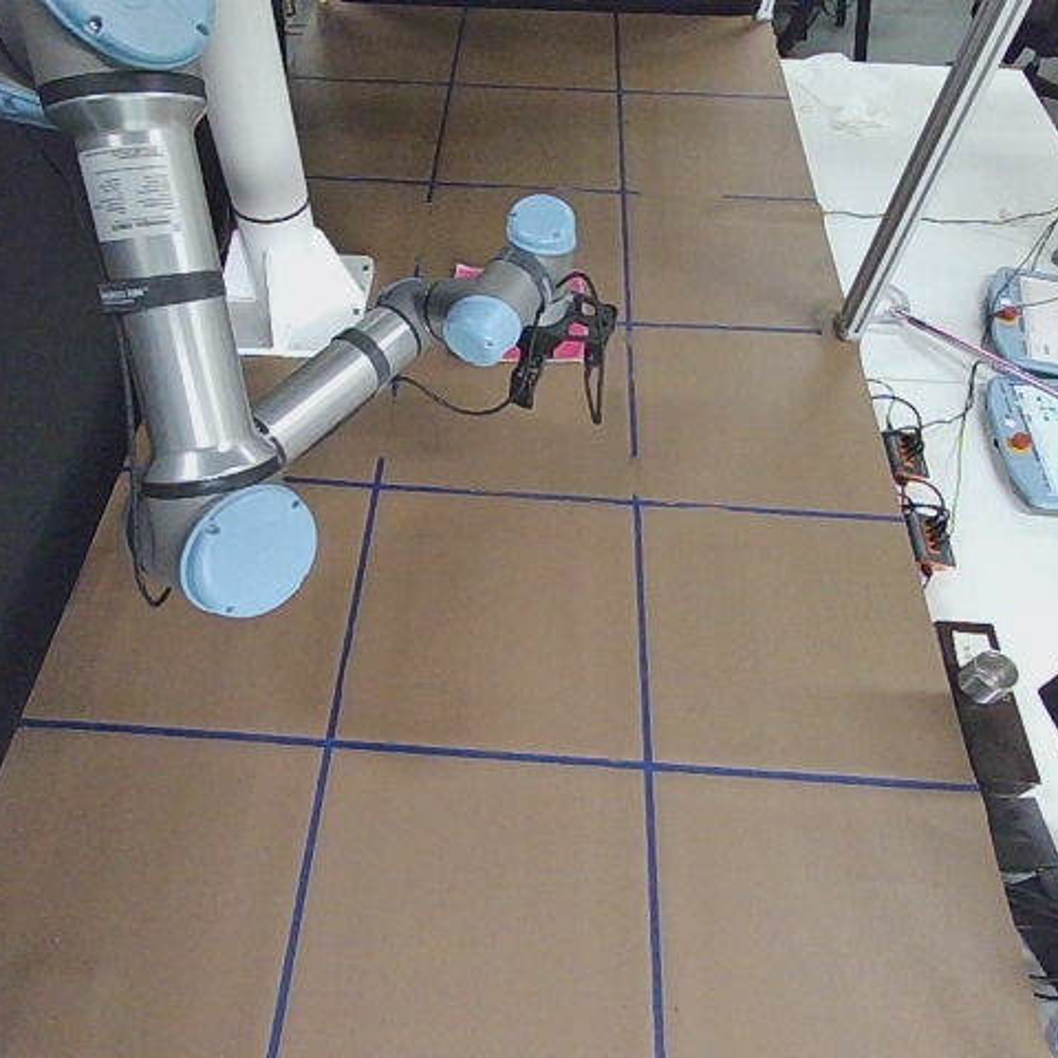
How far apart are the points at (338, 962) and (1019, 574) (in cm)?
115.6
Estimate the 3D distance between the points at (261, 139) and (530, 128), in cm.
87.7
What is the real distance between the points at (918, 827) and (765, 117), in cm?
157.6
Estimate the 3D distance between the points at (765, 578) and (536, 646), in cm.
34.9
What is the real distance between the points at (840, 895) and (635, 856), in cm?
23.1
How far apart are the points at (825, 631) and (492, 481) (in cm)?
52.2
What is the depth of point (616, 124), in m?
1.856
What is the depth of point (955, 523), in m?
1.296
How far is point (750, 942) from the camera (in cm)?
89.6
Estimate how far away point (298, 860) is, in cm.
94.5
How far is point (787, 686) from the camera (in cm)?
106.9
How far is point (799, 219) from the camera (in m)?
1.638
